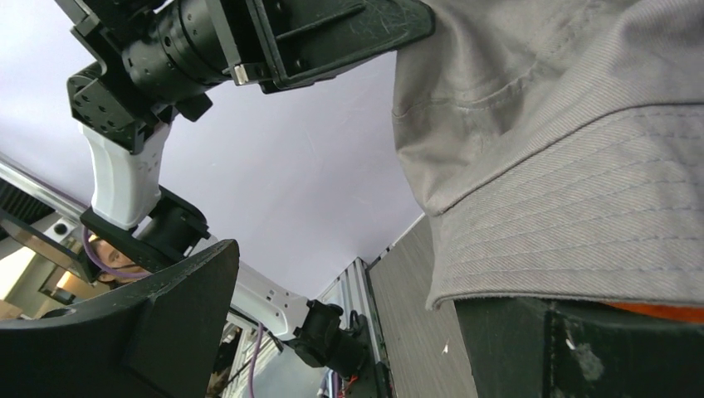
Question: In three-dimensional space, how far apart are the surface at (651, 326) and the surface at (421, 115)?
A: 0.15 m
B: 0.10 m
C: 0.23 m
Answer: A

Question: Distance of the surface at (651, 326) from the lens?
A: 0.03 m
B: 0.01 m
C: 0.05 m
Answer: C

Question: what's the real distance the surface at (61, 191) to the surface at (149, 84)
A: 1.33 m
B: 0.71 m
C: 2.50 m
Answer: B

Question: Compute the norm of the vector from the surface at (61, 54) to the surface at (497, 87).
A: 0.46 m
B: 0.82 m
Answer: B

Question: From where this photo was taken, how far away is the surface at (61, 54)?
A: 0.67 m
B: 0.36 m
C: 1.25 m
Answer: A

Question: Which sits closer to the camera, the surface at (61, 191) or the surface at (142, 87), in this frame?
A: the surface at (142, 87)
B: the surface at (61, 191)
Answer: A

